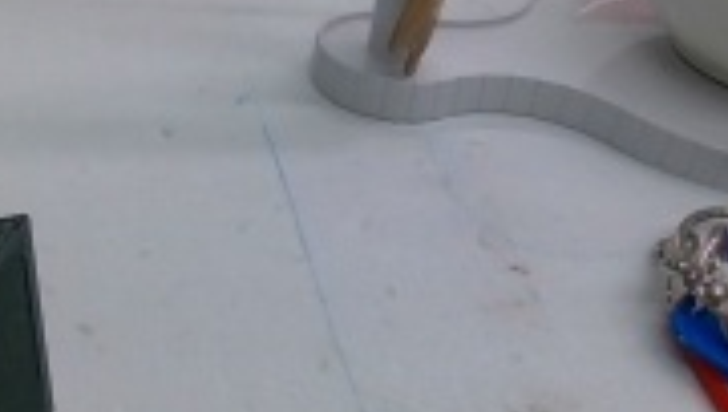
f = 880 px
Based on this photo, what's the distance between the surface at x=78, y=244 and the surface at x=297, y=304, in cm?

6.2 cm

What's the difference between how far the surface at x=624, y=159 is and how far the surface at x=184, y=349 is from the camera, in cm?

9.9 cm

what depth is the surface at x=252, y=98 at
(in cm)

31.0 cm

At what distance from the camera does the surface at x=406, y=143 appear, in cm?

30.2 cm

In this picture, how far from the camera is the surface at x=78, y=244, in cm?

24.0 cm

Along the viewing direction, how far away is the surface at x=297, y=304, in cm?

23.3 cm

